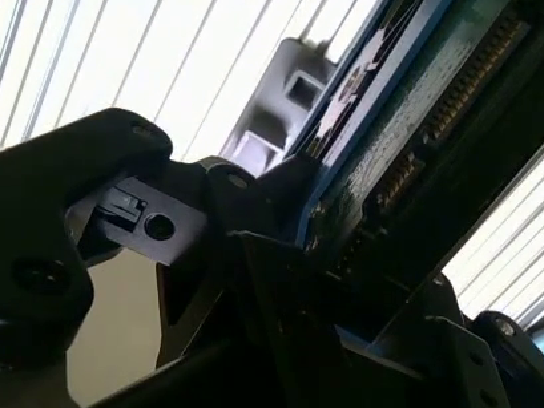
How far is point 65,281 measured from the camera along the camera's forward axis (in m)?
0.07

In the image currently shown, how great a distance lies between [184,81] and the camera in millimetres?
494

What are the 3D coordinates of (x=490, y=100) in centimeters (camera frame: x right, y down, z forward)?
(4.3, -2.0, 10.0)

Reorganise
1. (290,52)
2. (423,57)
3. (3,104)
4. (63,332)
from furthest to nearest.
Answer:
1. (3,104)
2. (290,52)
3. (423,57)
4. (63,332)

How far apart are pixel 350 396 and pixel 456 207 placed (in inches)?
2.04

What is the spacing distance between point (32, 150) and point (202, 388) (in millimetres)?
51

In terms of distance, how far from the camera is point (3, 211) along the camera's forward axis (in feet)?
0.26

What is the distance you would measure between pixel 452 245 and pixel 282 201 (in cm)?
4.7

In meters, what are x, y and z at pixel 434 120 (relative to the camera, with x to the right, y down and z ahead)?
(0.033, -0.017, 0.105)

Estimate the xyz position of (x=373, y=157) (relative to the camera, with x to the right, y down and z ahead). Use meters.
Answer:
(0.023, -0.011, 0.119)

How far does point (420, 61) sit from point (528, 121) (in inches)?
1.12

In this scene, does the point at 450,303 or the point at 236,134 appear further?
the point at 236,134

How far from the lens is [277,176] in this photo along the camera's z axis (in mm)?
145

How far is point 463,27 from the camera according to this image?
0.346 ft

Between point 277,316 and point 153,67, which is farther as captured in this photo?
point 153,67

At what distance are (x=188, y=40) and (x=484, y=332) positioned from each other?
41.7cm

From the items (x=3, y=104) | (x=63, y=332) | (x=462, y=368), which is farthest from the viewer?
(x=3, y=104)

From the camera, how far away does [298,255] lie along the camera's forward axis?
0.331ft

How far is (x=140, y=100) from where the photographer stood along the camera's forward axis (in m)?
0.51

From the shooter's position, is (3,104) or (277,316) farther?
(3,104)

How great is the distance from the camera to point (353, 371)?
7.9 centimetres

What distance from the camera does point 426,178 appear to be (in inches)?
4.24

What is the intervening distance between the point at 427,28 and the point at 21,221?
90 millimetres
